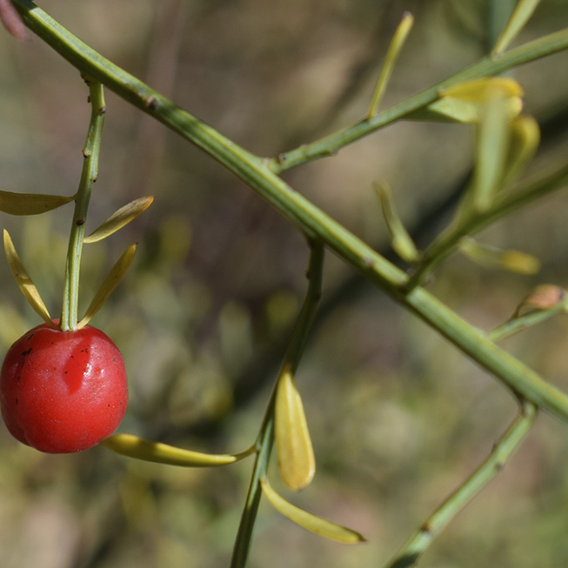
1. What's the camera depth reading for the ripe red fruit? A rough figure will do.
I'd estimate 7 centimetres.
